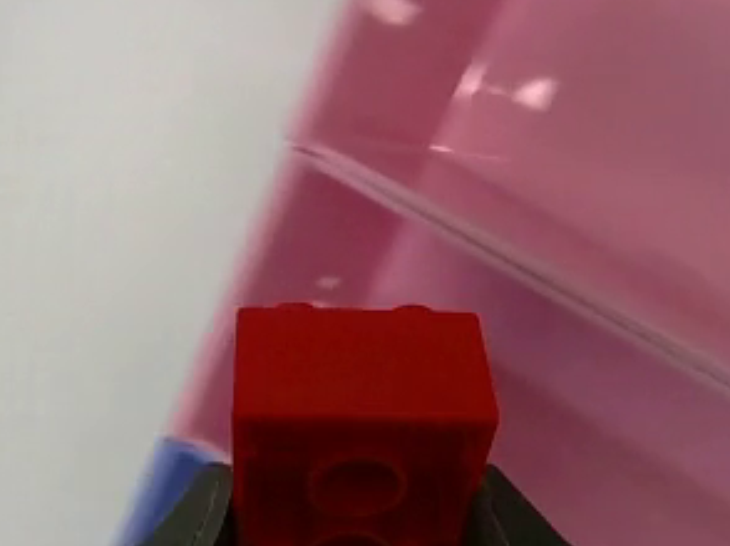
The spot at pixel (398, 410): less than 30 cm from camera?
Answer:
yes
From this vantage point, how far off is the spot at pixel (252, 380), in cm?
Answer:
I'd say 11.8 cm.
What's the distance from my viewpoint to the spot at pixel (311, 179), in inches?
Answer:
I'd say 8.4 in.
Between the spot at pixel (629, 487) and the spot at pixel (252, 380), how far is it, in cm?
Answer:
It comes to 16.4 cm.
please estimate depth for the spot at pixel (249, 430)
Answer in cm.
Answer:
Looks like 11.6 cm.
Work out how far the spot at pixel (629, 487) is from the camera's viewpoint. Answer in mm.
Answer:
Estimated at 253 mm.
